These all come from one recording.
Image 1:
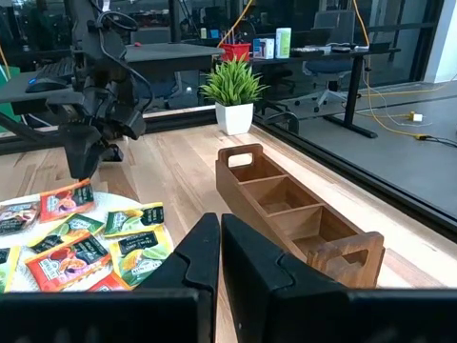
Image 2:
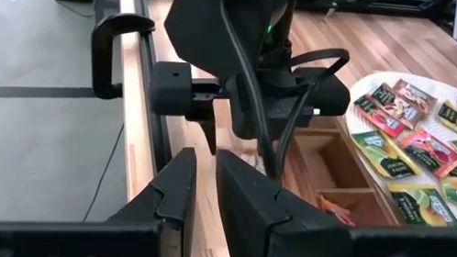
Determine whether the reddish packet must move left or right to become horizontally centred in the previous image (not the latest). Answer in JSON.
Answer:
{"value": "right"}
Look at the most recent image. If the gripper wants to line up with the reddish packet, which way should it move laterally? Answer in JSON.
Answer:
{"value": "right"}
